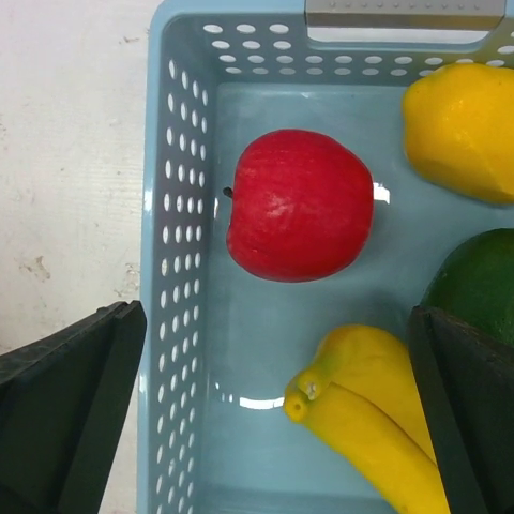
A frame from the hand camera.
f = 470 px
- farthest of the light-blue perforated basket seen at (247, 79) and the red fruit seen at (301, 218): light-blue perforated basket
- grip width for the red fruit seen at (301, 218) (metres): 0.065
